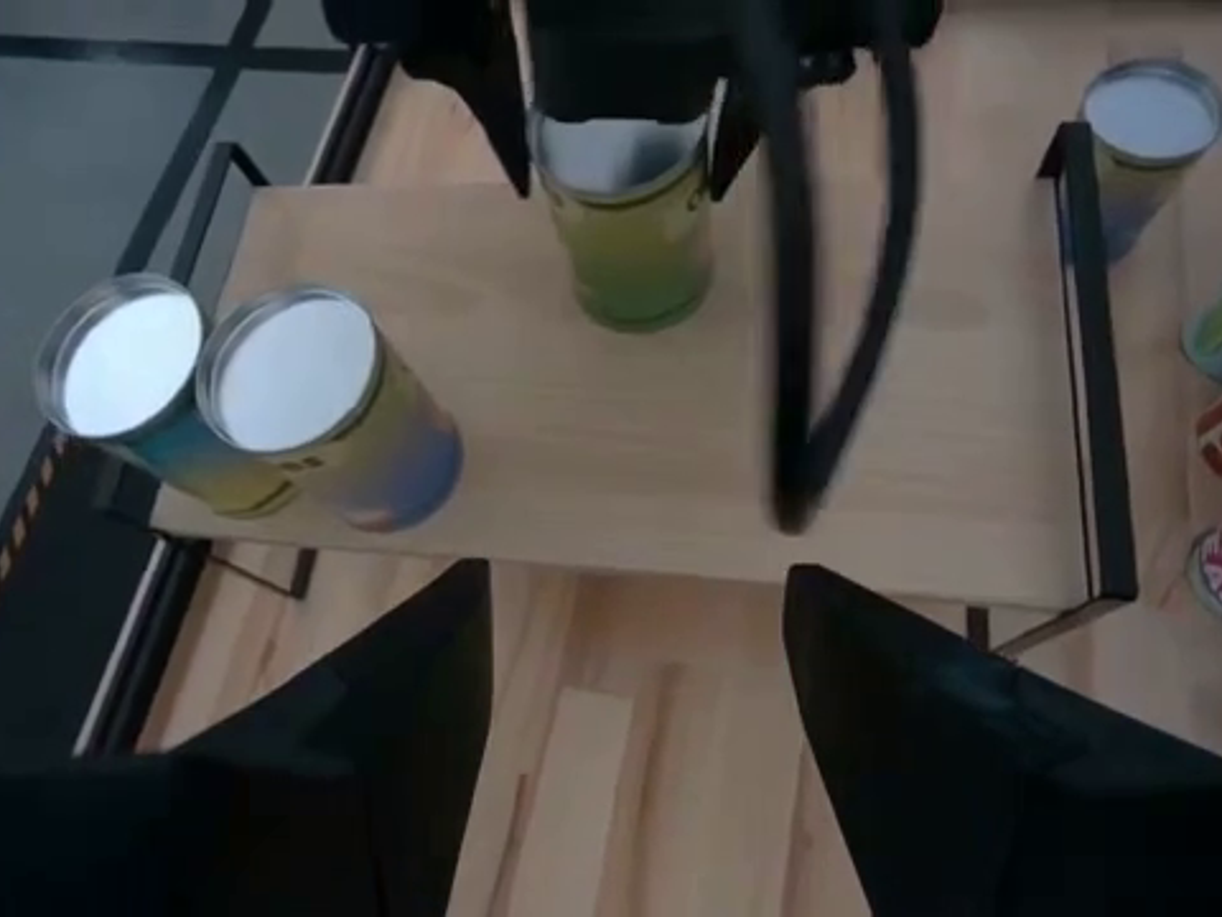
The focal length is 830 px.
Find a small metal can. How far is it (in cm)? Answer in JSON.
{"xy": [622, 174], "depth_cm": 28.7}
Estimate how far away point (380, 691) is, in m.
0.069
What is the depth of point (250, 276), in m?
0.428
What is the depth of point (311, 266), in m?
0.425
